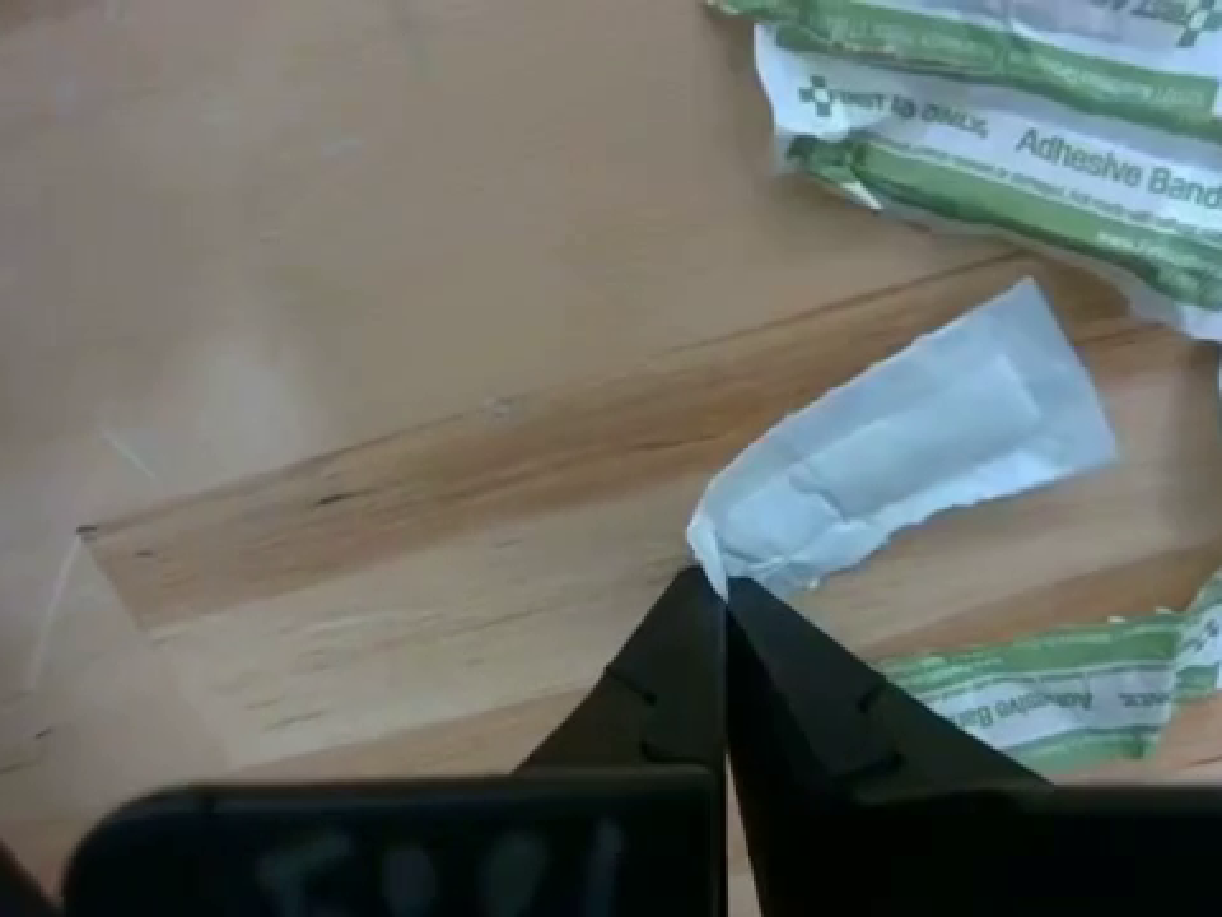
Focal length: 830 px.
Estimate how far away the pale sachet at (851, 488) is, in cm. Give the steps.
Physical span ≈ 5.1 cm
Endpoints: (703, 570), (1080, 362)
Apparent span = √((1080 - 703)² + (570 - 362)²) = 431 px
Depth = focal length × physical span / apparent span = 830 × 5.1 / 431 = 9.8 cm
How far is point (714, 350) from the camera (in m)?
0.10
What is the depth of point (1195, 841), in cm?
3.6
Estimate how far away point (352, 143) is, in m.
0.09
